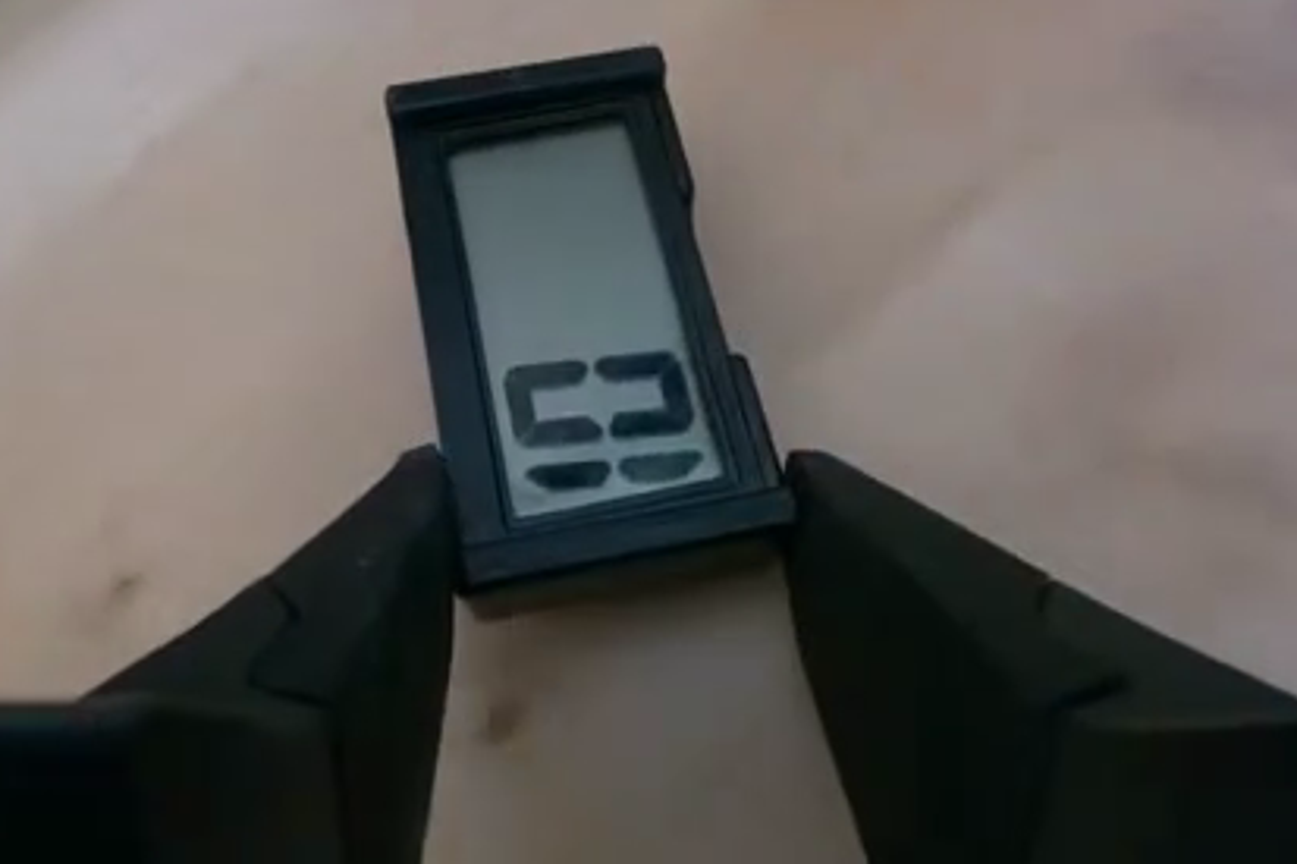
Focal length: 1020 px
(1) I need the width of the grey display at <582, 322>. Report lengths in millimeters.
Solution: 30 mm
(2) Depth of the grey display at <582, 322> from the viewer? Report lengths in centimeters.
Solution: 10.5 cm
